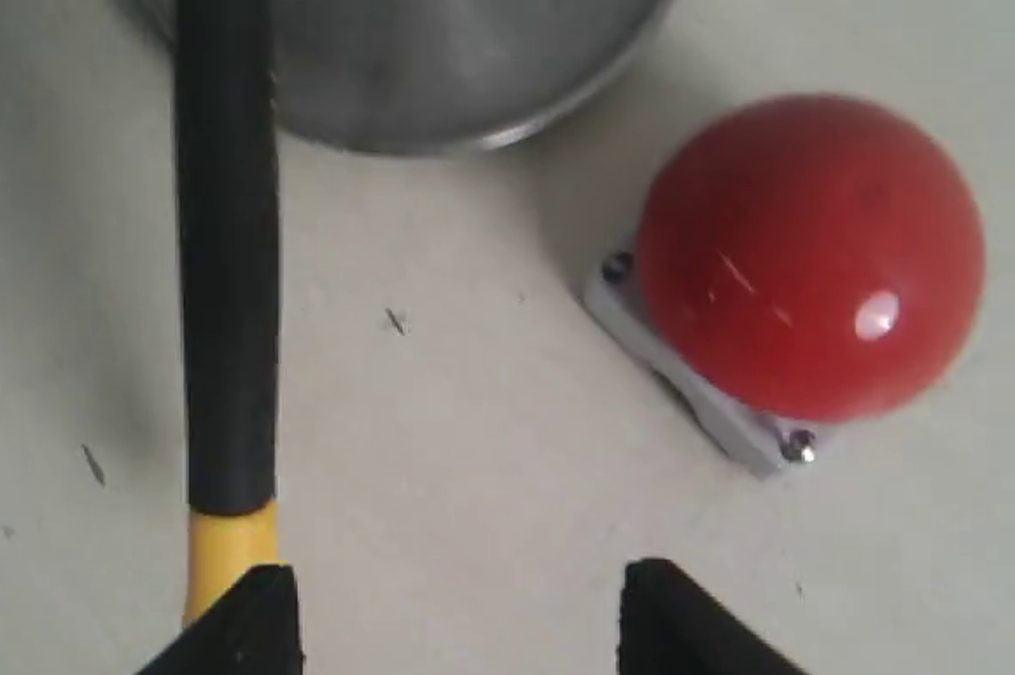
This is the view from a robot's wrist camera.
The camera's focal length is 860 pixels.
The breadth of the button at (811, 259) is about 87 millimeters.
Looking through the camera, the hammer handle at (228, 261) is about 182 millimeters away.
